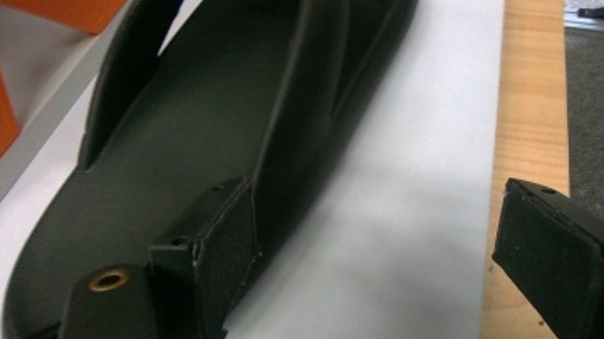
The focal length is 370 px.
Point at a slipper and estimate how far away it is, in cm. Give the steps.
Position in the image: (229, 111)
Edges: (93, 101), (303, 209)
Size in pixels = sqrt((303 - 93)^2 + (209 - 101)^2) = 236 px
Real size ≈ 9.8 cm
Depth = focal length * real size / size in pixels = 370 * 9.8 / 236 = 15.4 cm
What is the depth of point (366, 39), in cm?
17.4
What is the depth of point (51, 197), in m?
0.174
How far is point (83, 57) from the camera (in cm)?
20.5
